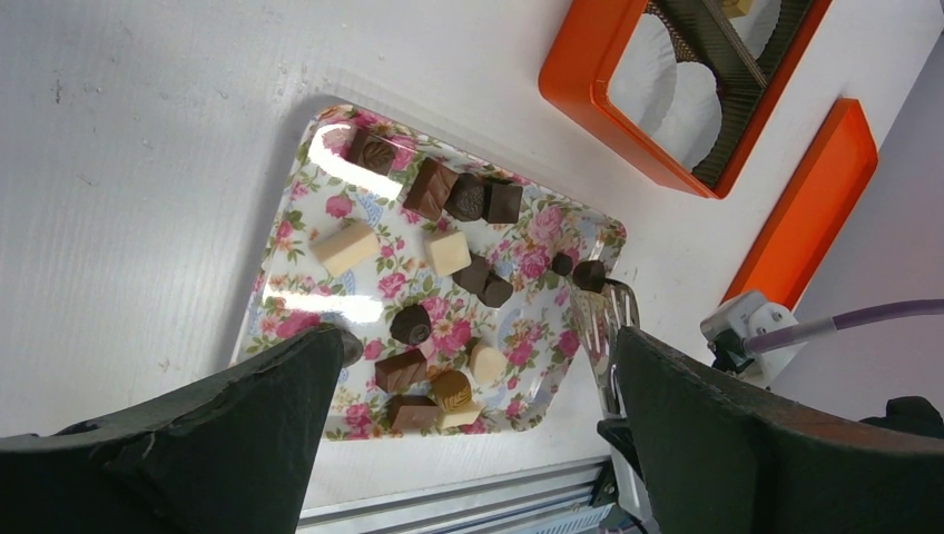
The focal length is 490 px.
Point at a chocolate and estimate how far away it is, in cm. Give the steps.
Pixel: (431, 189)
Endpoints: (420, 214), (442, 164)
Size in pixels = sqrt((442 - 420)^2 + (214 - 164)^2) = 55 px
Actual size: about 3.4 cm
Depth = focal length * actual size / size in pixels = 490 * 3.4 / 55 = 30.3 cm
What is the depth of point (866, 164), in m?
0.71
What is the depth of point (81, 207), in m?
0.22
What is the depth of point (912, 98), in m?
0.75
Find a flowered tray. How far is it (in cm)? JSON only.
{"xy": [335, 195], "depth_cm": 28.4}
